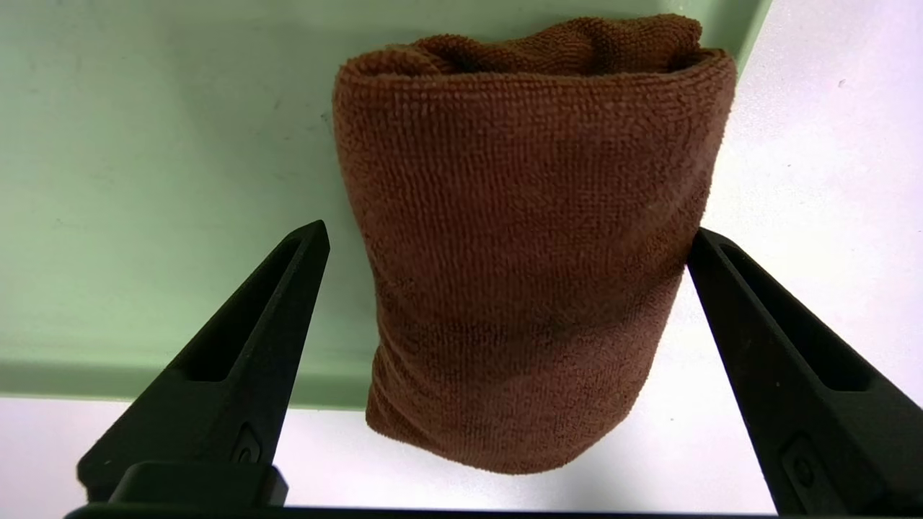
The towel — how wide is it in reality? 7.4cm
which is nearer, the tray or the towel the towel
